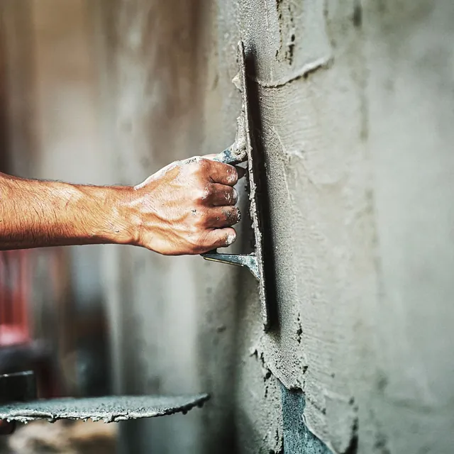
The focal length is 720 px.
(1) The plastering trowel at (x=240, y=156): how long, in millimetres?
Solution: approx. 280 mm
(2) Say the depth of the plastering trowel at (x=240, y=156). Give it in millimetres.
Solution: approx. 727 mm
